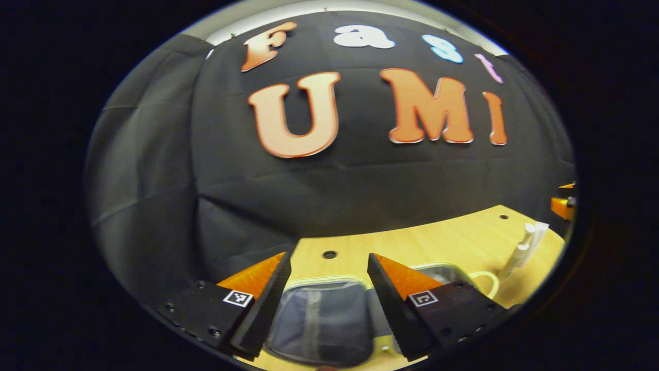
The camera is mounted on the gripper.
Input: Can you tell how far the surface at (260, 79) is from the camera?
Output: 41.7 centimetres
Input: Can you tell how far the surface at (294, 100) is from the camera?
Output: 45.1 centimetres
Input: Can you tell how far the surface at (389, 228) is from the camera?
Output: 61.8 centimetres
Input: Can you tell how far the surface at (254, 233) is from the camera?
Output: 58.9 centimetres
